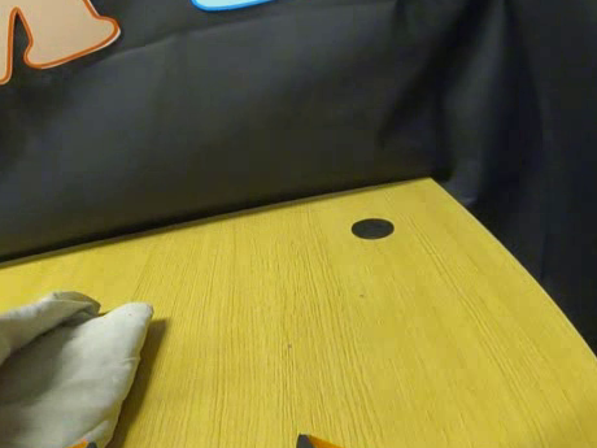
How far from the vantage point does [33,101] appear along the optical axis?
0.518 m

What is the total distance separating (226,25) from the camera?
0.528 meters

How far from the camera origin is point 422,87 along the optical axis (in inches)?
24.46

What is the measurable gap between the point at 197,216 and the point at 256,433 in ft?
1.555

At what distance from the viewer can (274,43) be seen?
0.553 metres

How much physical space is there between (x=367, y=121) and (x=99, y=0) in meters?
0.448

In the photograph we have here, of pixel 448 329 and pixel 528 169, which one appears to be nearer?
pixel 448 329

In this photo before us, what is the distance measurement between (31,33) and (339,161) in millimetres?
527

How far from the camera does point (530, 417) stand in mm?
257

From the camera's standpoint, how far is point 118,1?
1.561 ft

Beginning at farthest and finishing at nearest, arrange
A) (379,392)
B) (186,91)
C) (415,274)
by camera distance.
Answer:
(186,91), (415,274), (379,392)

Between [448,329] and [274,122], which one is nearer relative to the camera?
[448,329]

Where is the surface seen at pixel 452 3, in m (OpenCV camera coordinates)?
(0.279, -0.409, 0.559)

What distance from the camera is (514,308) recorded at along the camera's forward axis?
37.7cm

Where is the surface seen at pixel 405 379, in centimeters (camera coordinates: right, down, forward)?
(9.6, 14.0, 31.7)

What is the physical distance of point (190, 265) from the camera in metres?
0.554

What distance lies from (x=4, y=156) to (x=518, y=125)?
0.880 m
